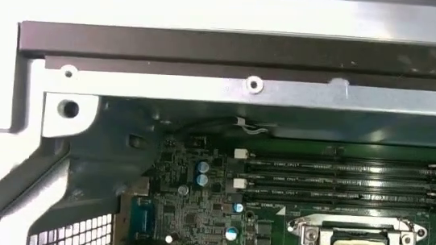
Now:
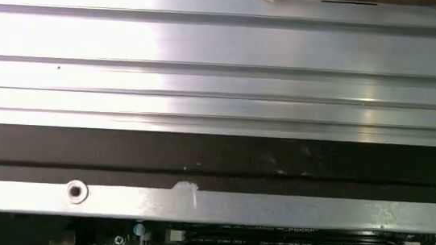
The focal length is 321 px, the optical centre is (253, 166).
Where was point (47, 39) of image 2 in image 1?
[107, 7]
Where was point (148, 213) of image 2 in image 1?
[309, 104]
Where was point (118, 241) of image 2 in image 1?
[181, 191]
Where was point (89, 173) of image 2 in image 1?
[262, 70]
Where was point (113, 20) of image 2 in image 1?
out of view
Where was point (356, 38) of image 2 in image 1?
[396, 8]
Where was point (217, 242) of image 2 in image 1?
[272, 193]
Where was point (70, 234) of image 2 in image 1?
[144, 180]
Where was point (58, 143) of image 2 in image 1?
[241, 46]
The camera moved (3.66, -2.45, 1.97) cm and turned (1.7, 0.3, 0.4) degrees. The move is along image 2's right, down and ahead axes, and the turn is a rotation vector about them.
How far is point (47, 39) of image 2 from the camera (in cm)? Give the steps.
In image 1: (107, 7)
Lens distortion: small
With the camera's turn undone = (107, 7) rotated by (-1.7, -0.3, -0.4) degrees = (106, 19)
Shift in x = 106 - 47 = 59 px
Pixels from centre = 106 - 253 = -147 px
Depth = (focal length * move right - pixels from centre * move ahead) / shift = (321 * 3.66 - (-147) * 1.97) / 59 = (1174.86 - (-289.59)) / 59 = 1464.45 / 59 = 24.8 cm
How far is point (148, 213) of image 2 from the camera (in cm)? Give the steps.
In image 1: (309, 104)
Lens distortion: small
With the camera's turn undone = (309, 104) rotated by (-1.7, -0.3, -0.4) degrees = (307, 113)
Shift in x = 307 - 148 = 159 px
Pixels from centre = 307 - 253 = 54 px
Depth = (focal length * move right - pixels from centre * move ahead) / shift = (321 * 3.66 - 54 * 1.97) / 159 = (1174.86 - 106.38) / 159 = 1068.48 / 159 = 6.7 cm
